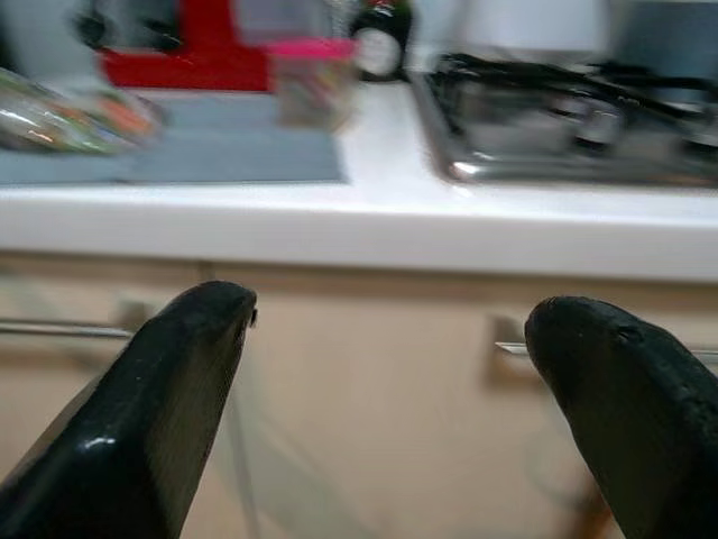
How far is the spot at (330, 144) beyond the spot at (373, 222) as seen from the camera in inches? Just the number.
4.1
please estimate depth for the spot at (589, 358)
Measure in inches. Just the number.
3.2
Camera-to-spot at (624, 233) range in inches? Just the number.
9.4
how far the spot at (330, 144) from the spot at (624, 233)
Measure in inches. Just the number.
8.3
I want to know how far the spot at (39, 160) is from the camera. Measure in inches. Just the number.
11.5
